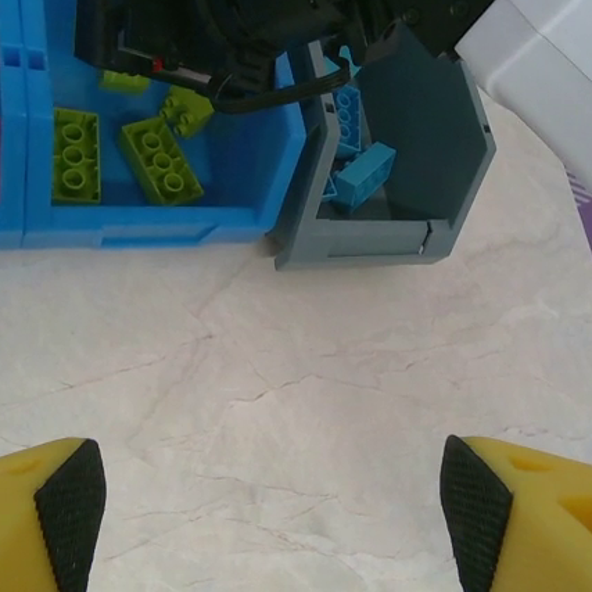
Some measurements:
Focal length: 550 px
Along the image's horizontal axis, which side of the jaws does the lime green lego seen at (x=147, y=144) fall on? left
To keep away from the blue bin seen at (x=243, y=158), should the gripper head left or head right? right
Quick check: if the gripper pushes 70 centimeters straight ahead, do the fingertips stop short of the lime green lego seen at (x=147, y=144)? no
